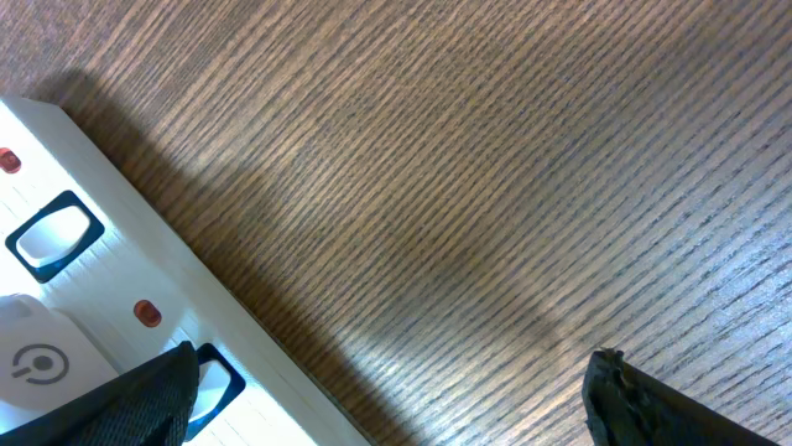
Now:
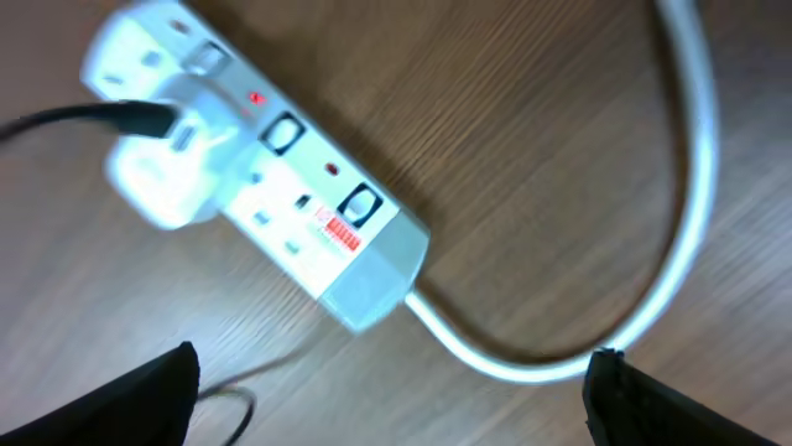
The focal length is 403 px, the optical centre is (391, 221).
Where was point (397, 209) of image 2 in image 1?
out of view
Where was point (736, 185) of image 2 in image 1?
out of view
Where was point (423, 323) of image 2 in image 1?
out of view
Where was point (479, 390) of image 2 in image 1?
out of view
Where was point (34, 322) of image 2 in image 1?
out of view
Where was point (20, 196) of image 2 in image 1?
out of view
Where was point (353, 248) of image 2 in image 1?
out of view
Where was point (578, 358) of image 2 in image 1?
out of view
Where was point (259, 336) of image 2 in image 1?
out of view
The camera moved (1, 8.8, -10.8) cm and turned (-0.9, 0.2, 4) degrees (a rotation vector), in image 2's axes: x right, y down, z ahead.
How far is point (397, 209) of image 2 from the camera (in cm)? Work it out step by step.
Same point in image 1: out of view, so can't triangulate
Estimated depth ~ 21.4 cm
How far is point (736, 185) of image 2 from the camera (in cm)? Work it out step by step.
Same point in image 1: out of view, so can't triangulate
Estimated depth ~ 20.3 cm
